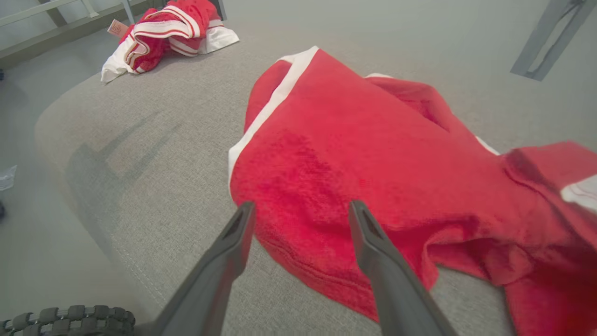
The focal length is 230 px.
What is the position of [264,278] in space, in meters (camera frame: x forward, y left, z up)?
(0.163, 0.024, -0.065)

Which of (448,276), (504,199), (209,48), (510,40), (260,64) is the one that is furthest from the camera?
(510,40)

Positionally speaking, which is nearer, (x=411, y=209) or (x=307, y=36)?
(x=411, y=209)

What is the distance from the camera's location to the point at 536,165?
0.394 feet

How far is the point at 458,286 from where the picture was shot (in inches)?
5.54

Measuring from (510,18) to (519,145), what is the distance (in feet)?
1.58

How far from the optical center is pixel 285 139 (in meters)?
0.16

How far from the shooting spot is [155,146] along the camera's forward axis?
255mm

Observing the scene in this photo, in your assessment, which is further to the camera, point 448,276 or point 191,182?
point 191,182

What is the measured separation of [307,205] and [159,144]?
20.3 cm

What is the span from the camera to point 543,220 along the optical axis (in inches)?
4.35

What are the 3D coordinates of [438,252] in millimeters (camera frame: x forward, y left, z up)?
(147, -91, -42)

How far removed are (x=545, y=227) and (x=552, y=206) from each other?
12 millimetres

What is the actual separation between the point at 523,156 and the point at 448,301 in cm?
9.5

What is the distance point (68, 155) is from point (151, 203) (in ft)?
0.55

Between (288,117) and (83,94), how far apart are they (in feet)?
1.30

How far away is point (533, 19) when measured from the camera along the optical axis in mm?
435

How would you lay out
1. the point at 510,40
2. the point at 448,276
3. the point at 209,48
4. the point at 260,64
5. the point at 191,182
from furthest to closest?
the point at 510,40
the point at 209,48
the point at 260,64
the point at 191,182
the point at 448,276

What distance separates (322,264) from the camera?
14.1 cm

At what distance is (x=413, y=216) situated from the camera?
0.12 m

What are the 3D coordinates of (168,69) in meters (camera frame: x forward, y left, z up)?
(0.357, 0.205, 0.186)

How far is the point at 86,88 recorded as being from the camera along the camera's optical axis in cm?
37.0

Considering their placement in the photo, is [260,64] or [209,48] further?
[209,48]
